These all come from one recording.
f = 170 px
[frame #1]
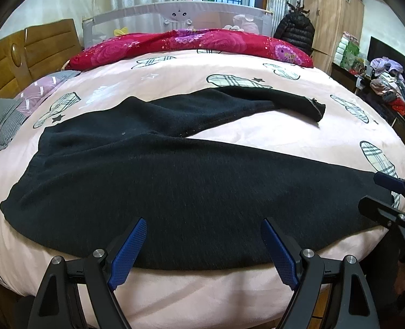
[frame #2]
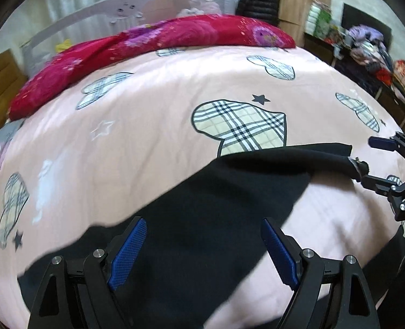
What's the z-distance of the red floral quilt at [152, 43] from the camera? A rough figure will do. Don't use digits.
Twenty-three inches.
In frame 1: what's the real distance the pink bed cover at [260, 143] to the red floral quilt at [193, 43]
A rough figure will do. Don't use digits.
Thirty-five inches.
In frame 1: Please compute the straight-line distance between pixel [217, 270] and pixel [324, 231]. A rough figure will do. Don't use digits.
Five inches.
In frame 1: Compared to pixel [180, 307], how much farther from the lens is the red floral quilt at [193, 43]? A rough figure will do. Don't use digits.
Twenty-seven inches.
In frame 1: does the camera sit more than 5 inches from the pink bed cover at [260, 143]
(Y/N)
Y.
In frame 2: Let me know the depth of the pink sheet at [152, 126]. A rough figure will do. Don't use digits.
Thirteen inches.
